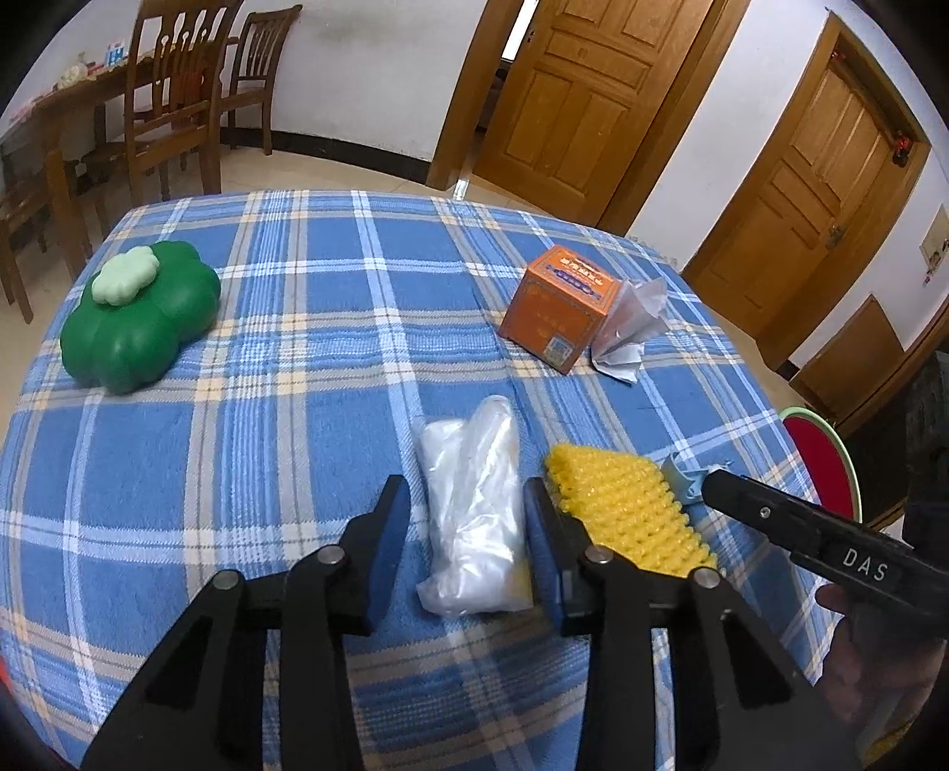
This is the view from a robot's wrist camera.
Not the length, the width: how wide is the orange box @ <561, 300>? approximately 1.7 in
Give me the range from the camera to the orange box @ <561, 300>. approximately 6.5 in
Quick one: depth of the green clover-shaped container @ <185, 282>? approximately 4.9 in
